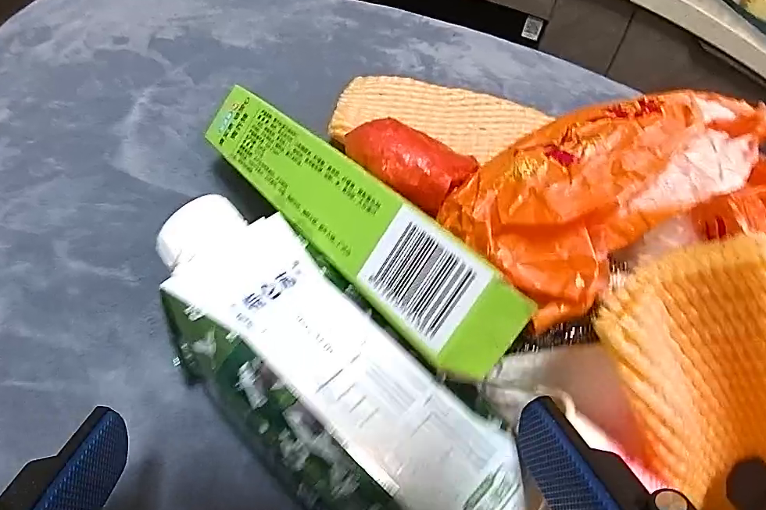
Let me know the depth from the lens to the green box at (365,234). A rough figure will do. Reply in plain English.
5 in, roughly.

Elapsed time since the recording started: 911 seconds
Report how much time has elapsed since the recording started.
911 seconds have elapsed since the recording started.

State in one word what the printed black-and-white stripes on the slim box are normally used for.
Scanning

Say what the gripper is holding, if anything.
Nothing clearly held

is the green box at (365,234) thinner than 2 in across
Yes.

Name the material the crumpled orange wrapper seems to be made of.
Thin plastic

